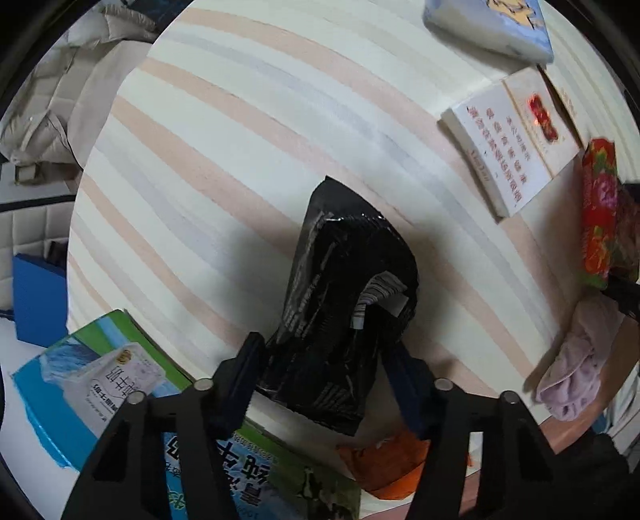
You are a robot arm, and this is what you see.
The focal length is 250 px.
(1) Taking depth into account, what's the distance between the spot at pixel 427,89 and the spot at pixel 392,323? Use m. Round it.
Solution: 0.10
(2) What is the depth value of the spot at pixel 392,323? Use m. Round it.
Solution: 0.09
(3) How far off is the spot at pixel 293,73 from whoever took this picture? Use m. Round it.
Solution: 0.08
